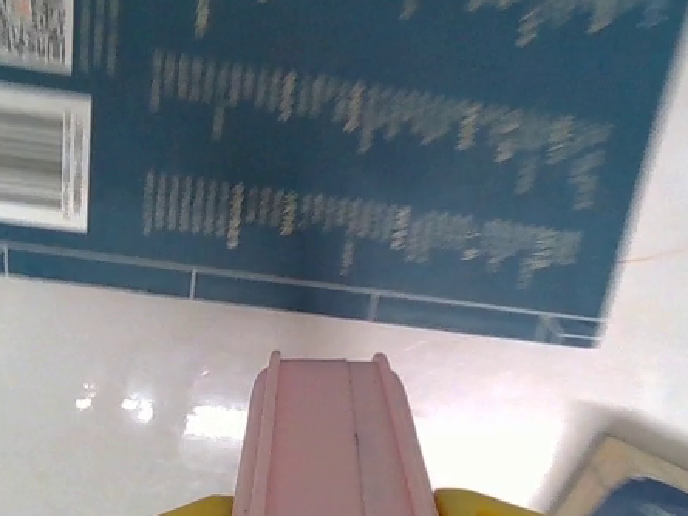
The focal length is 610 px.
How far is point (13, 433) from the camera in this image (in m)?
0.17

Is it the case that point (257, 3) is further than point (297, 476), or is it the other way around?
point (257, 3)

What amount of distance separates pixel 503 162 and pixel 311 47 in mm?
56

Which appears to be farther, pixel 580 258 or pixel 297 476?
pixel 580 258

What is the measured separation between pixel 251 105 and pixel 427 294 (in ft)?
0.22

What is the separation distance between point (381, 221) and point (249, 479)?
3.55 inches

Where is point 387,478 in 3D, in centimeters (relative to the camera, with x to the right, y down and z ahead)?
(0.6, 3.1, 8.4)

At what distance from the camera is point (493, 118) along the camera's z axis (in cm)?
15.7

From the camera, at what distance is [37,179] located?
0.500 feet

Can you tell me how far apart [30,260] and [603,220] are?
0.15 m

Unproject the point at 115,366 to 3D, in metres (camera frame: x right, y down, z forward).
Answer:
(-0.065, 0.031, 0.170)

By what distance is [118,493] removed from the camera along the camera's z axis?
179 mm

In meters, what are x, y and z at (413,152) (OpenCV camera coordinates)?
(0.018, -0.027, 0.157)

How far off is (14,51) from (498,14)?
0.12m

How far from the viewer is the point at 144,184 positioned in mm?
155

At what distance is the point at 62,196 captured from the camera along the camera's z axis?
6.06 inches

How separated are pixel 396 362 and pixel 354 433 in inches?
3.41

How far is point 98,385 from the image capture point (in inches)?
6.71

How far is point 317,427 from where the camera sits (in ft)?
0.31

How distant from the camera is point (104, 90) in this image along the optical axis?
148 millimetres

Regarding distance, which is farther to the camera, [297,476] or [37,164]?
[37,164]
